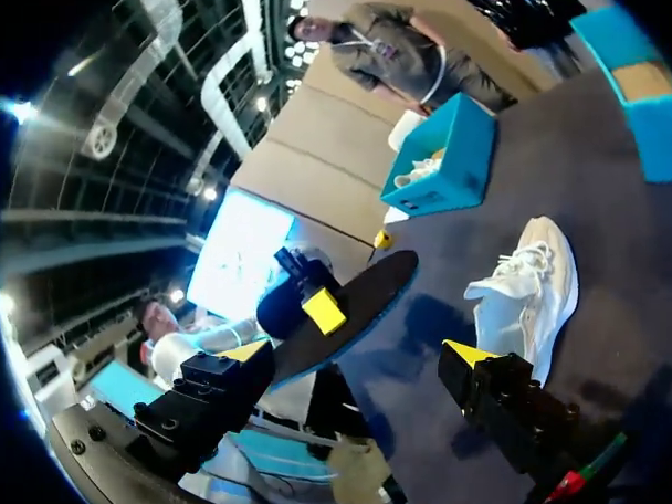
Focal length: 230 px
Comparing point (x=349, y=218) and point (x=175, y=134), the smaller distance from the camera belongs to point (x=349, y=218).
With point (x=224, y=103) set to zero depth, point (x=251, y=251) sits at -2.67 m.
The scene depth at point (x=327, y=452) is 1.84 m.
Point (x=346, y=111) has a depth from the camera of 2.23 m.
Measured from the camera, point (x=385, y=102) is 2.19 m away.
